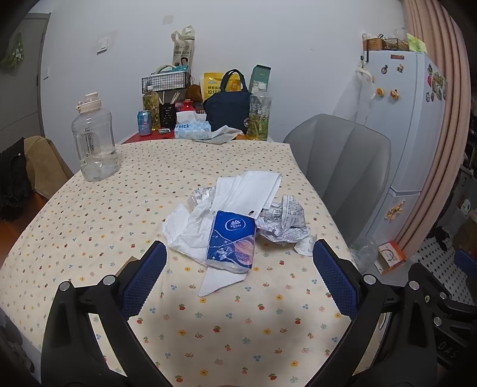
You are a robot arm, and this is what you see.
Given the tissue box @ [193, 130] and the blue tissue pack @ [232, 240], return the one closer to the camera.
blue tissue pack
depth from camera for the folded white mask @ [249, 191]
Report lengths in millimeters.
272
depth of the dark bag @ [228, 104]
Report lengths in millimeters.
707
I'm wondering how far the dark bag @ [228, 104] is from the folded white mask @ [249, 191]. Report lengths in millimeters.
569
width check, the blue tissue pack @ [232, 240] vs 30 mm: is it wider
yes
